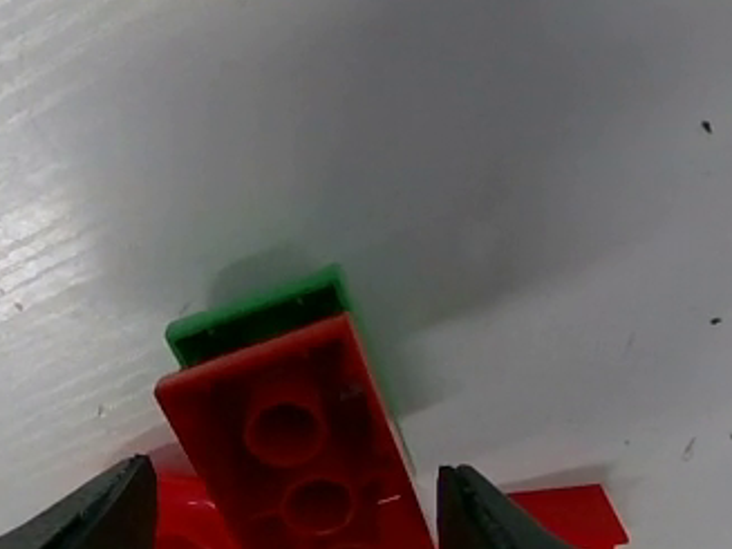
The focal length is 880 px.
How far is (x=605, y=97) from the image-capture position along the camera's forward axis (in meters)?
0.162

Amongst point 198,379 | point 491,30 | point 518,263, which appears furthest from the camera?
point 518,263

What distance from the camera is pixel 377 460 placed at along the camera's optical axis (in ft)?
0.469

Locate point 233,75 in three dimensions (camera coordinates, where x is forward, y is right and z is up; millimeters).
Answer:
(152, -23, 33)

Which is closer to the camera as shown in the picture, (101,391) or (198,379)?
(198,379)

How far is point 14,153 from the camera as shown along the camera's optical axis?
0.153m

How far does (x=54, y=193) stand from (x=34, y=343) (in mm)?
32

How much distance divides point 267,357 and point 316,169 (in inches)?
1.70

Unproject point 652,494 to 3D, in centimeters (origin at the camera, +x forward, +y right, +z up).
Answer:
(20.9, 6.9, -5.3)

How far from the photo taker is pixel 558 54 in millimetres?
158

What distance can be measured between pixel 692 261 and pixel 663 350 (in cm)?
2.1

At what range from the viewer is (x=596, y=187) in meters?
0.170

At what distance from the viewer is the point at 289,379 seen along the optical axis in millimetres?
136

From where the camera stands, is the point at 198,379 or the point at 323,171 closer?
the point at 198,379

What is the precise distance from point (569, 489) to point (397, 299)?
0.068 m

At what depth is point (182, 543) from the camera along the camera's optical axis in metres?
0.180

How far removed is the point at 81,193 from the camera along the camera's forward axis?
6.20 inches

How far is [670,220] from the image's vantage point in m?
0.176

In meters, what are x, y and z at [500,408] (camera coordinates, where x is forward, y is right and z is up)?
(0.191, 0.029, -0.030)

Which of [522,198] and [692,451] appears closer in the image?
[522,198]

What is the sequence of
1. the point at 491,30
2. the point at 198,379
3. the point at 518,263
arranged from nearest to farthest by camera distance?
1. the point at 198,379
2. the point at 491,30
3. the point at 518,263

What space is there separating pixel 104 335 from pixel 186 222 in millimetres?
29

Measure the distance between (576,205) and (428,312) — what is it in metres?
0.035
